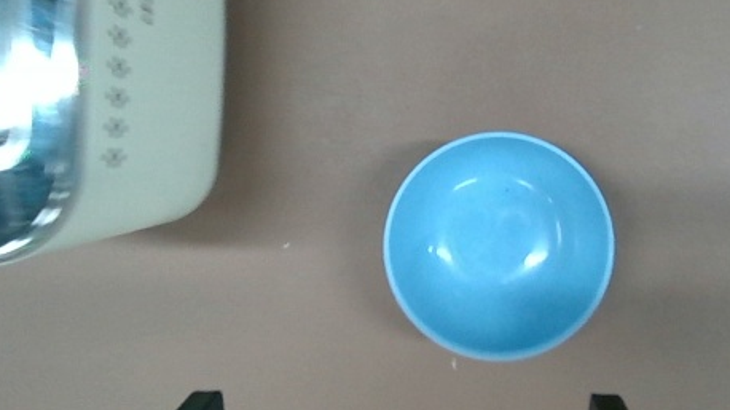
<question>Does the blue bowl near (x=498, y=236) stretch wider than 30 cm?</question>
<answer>no</answer>
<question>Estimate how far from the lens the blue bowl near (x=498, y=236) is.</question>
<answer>398 mm</answer>
